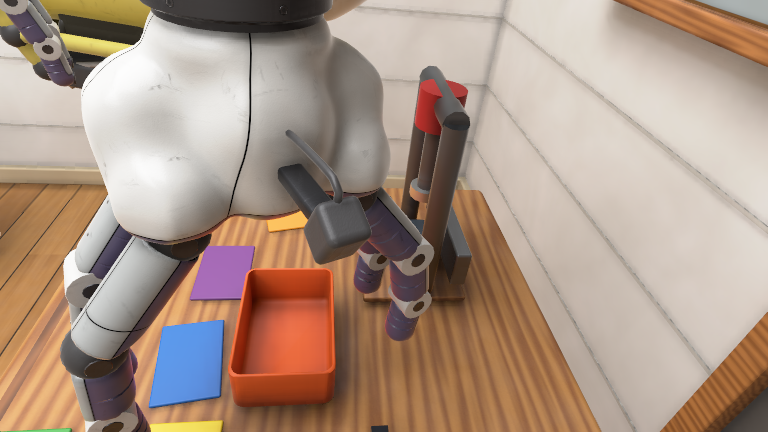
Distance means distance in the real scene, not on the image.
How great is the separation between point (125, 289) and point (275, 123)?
0.354 ft

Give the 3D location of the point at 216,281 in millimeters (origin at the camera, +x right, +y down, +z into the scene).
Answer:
(-192, 75, 514)

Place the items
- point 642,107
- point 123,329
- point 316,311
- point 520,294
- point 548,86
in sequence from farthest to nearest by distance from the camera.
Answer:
1. point 548,86
2. point 642,107
3. point 520,294
4. point 316,311
5. point 123,329

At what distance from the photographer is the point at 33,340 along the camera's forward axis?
435mm

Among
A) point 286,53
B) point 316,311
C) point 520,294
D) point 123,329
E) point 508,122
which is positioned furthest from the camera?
point 508,122

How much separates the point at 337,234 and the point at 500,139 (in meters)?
1.667

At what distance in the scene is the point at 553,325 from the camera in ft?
4.353

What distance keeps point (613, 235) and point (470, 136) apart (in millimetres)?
1050

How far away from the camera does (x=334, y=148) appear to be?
0.744 ft

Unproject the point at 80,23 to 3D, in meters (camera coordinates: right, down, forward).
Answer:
(-0.620, -0.393, 0.918)

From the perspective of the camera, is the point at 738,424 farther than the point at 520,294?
Yes

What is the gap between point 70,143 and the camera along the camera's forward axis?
1.837 metres

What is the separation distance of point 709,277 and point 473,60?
1.269 m

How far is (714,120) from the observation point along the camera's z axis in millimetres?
795

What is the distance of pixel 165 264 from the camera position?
0.690ft

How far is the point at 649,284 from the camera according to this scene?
946 mm

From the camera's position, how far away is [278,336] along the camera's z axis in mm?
463

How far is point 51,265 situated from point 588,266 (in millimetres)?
1719

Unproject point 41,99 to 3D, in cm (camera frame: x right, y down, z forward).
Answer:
(-131.1, -44.6, 172.0)

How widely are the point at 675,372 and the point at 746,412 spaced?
0.519ft

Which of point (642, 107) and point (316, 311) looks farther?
point (642, 107)

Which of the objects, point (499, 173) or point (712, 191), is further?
point (499, 173)

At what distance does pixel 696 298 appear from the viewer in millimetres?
828
